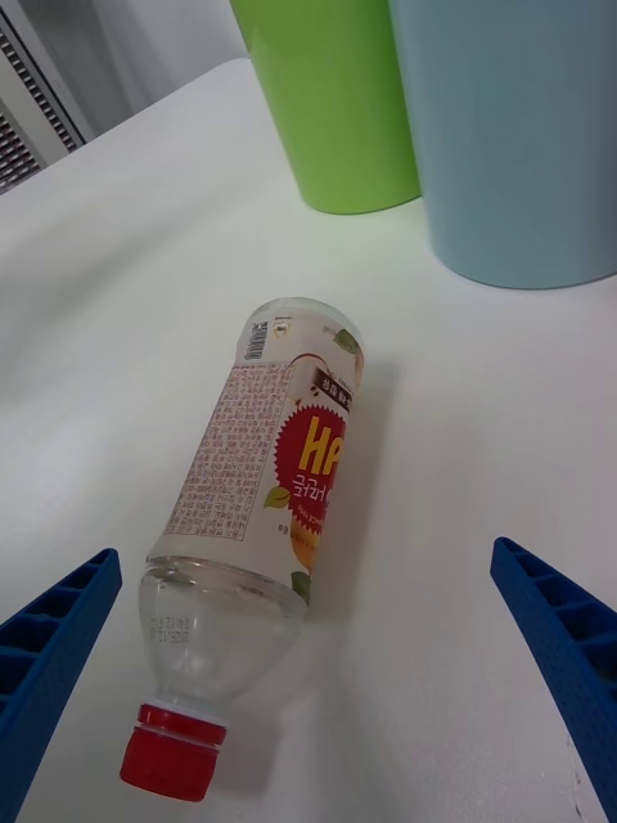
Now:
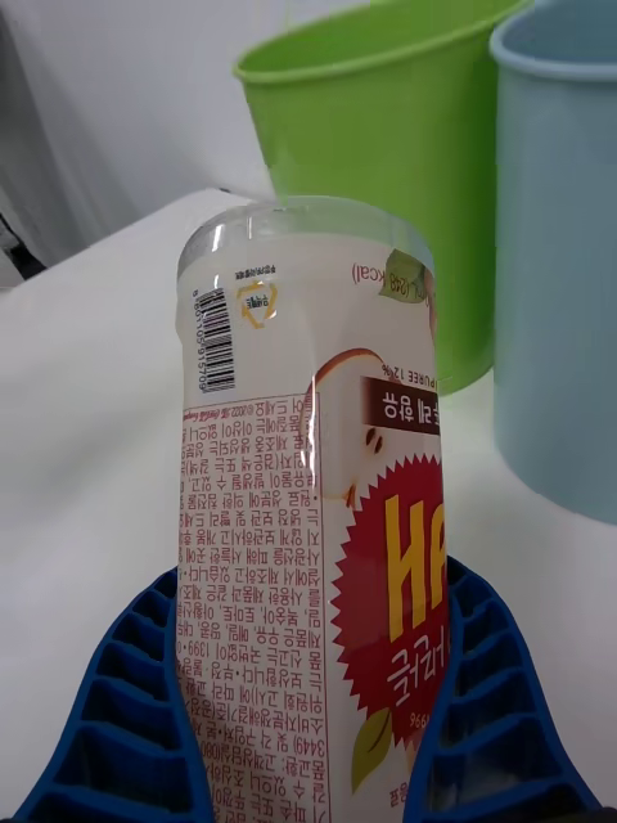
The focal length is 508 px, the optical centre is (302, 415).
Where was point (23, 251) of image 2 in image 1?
hidden
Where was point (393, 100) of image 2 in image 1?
out of view
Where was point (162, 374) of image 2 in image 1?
[167, 212]
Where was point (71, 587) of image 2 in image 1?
[72, 360]
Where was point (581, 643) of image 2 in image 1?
[449, 372]
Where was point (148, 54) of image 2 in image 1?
out of view
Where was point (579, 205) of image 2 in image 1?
out of view
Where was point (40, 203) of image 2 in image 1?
[105, 106]
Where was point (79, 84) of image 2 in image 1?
out of view
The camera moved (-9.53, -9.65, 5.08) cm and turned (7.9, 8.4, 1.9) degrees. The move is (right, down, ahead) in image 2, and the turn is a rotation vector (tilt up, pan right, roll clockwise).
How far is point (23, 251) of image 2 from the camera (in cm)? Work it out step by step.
Same point in image 1: hidden, so can't triangulate
Depth ≈ 294.5 cm
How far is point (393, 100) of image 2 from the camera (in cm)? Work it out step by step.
Same point in image 1: out of view, so can't triangulate
Depth ≈ 23.2 cm
